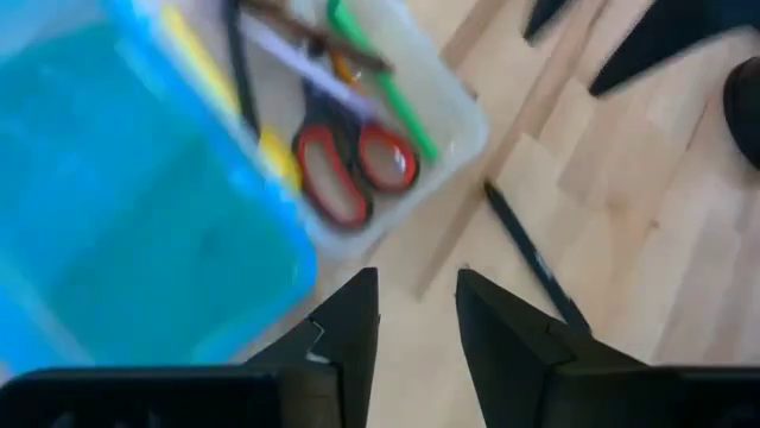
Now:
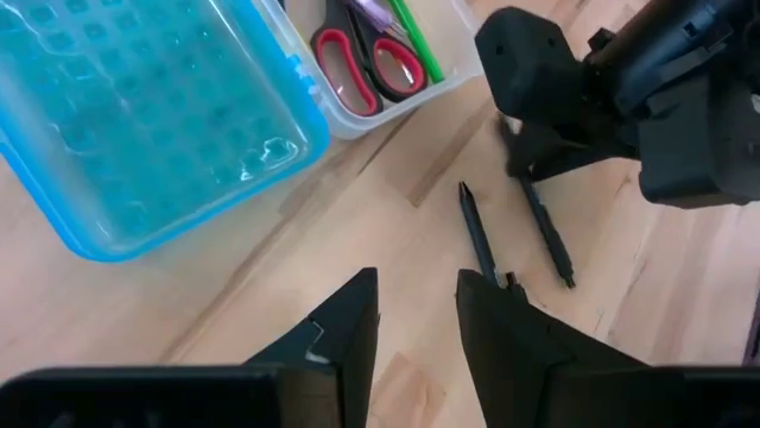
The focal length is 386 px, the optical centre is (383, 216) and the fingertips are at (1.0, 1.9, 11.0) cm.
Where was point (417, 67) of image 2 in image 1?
[408, 151]
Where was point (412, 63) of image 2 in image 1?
[403, 148]
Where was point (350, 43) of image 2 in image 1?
[334, 137]
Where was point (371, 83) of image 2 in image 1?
[360, 179]
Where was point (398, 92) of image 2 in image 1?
[390, 185]
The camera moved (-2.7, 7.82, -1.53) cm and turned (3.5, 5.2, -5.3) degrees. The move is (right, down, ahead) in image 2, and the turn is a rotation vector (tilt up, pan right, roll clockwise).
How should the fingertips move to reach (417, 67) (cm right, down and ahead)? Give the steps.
Same point in image 1: (408, 151)
Lens distortion: small
With the camera's turn undone = (408, 151) rotated by (-3.5, -5.2, 5.3) degrees = (378, 176)
Parallax in y = 176 - 67 = 109 px
Pixels from centre = 176 - 216 = -40 px
Depth = (focal length * move down - pixels from centre * move ahead) / parallax = (386 * 7.82 - (-40) * (-1.53)) / 109 = (3018.52 - 61.2) / 109 = 2957.32 / 109 = 27.1 cm
Right of the camera = (x - centre x) * depth / focal length = (417 - 383) * 27.1 / 386 = 2.4 cm
Down from the camera = (y - centre y) * depth / focal length = (67 - 216) * 27.1 / 386 = -10.5 cm
Offset = (right, down, depth) - fingertips = (2.4, -10.5, 27.1) - (1.0, 1.9, 11.0) = (1.4, -12.4, 16.1) cm
Between the fingers? no
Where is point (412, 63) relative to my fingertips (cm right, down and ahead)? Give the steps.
Same point in image 1: (403, 148)
Lens distortion: small
With the camera's turn undone = (403, 148) rotated by (-3.5, -5.2, 5.3) degrees = (373, 173)
Parallax in y = 173 - 63 = 110 px
Pixels from centre = 173 - 216 = -43 px
Depth = (focal length * move down - pixels from centre * move ahead) / parallax = (386 * 7.82 - (-43) * (-1.53)) / 110 = (3018.52 - 65.79) / 110 = 2952.73 / 110 = 26.8 cm
Right of the camera = (x - centre x) * depth / focal length = (412 - 383) * 26.8 / 386 = 2.0 cm
Down from the camera = (y - centre y) * depth / focal length = (63 - 216) * 26.8 / 386 = -10.6 cm
Offset = (right, down, depth) - fingertips = (2.0, -10.6, 26.8) - (1.0, 1.9, 11.0) = (1.0, -12.5, 15.8) cm
Between the fingers? no
